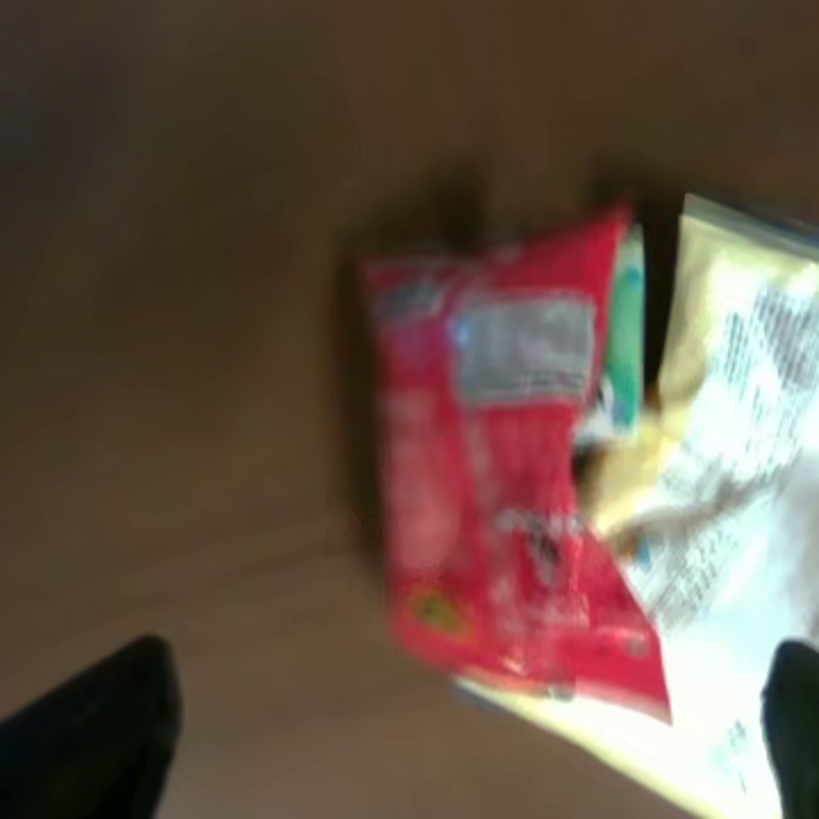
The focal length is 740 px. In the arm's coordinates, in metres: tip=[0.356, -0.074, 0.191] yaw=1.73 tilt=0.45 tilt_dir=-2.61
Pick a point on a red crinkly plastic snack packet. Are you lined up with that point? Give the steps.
Red crinkly plastic snack packet: pixel (513, 606)
Where the gripper would land: (540, 526)
Error right in the picture ≈ -0.010 m
Error up in the picture ≈ -0.028 m
Picture right, in the arm's axes = (cos(yaw), sin(yaw)) = (cos(1.73), sin(1.73)) = (-0.159, 0.987)
Picture up, in the arm's axes = (-sin(yaw), cos(yaw)) = (-0.987, -0.159)
Move = error right × picture right + error up × picture up = -0.010 × (-0.159, 0.987) + (-0.028) × (-0.987, -0.159) = (0.029, -0.005) m
Goal = tip + move = (0.356, -0.074) + (0.029, -0.005) = (0.385, -0.079) m
Length of the move = √(0.029² + (-0.005)²) = 0.029 m
Lined up (within 0.02 m)? 0.029 ≥ 0.02, so no
